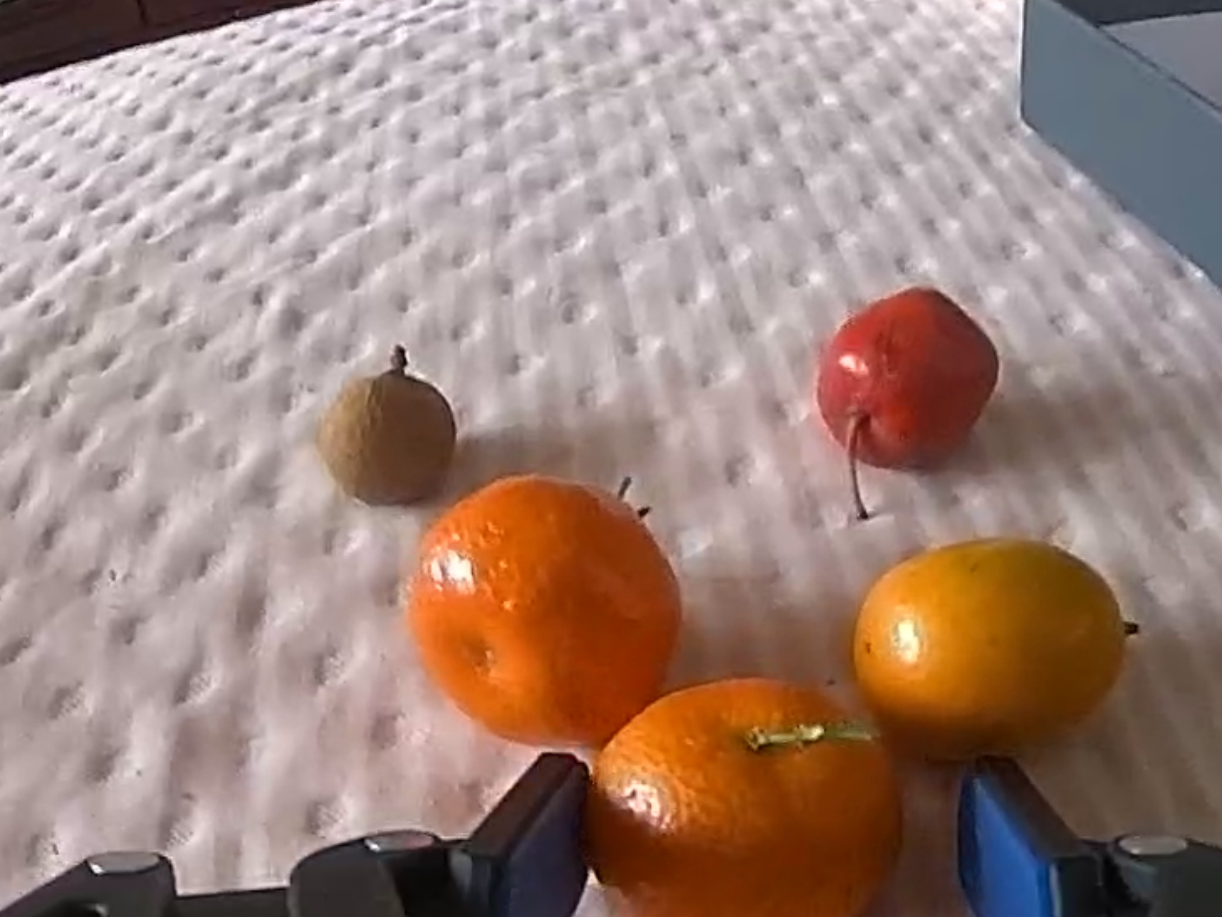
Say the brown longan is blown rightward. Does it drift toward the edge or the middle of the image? The middle
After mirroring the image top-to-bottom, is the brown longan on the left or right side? Left
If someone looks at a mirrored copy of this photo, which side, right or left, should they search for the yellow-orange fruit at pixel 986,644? Left
